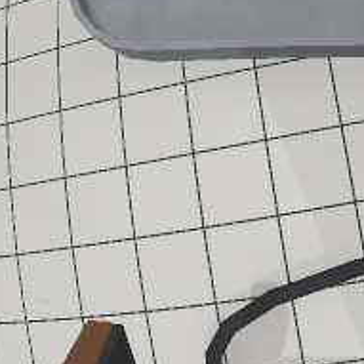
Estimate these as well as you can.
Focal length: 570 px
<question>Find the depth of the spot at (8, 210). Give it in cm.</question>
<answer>22.8cm.</answer>
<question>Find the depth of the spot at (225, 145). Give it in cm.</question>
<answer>20.1cm.</answer>
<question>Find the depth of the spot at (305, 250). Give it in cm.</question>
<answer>18.8cm.</answer>
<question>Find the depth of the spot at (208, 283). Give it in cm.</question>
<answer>19.8cm.</answer>
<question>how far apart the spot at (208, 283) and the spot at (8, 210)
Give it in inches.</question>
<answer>3.5in.</answer>
